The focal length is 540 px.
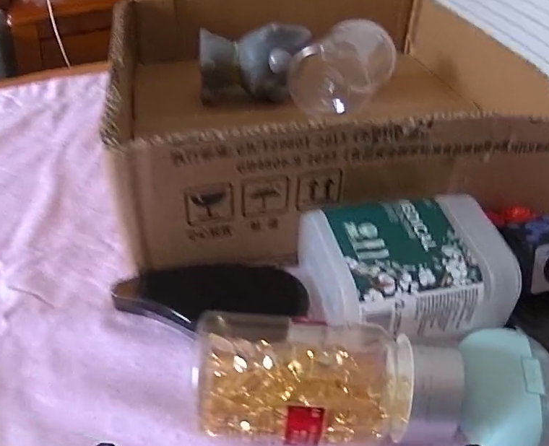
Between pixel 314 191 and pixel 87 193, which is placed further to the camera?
pixel 87 193

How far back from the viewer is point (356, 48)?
346 mm

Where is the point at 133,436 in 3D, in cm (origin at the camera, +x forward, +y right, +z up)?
(18.8, -5.5, -8.0)

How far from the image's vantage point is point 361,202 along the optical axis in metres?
0.249

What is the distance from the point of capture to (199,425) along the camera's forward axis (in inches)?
7.04

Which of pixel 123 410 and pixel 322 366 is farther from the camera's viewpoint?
pixel 123 410

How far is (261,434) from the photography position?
7.07 inches

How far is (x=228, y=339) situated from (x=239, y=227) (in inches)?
2.70

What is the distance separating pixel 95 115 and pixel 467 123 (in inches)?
10.25

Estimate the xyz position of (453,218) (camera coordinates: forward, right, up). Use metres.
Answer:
(0.236, 0.081, 0.004)

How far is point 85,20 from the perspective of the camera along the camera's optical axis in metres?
0.843

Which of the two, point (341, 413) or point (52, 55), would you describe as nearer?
point (341, 413)

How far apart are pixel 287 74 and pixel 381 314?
197mm

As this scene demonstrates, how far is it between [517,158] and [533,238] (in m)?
0.045

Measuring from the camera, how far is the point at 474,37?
36.6 cm

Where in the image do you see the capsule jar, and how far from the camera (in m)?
[304,398], 0.170 m

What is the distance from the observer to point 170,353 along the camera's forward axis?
220mm

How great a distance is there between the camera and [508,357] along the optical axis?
20.1cm
